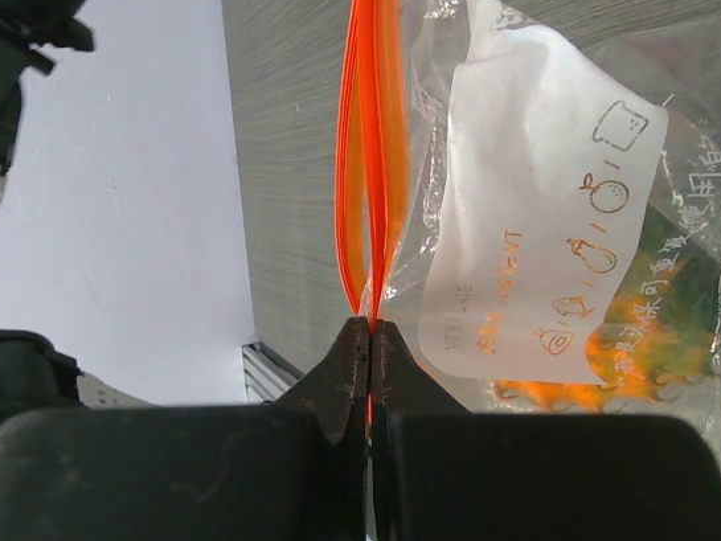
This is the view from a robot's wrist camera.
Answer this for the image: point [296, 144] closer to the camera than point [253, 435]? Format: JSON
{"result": false}
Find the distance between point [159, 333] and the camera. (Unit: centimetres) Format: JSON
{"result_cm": 85.1}
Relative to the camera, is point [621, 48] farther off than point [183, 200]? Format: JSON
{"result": false}
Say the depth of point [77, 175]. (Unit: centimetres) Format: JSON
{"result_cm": 75.7}
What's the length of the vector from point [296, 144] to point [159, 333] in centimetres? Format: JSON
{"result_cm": 43.6}
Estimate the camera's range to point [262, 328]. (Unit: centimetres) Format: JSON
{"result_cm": 81.6}
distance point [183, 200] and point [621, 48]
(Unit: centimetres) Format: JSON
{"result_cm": 71.6}
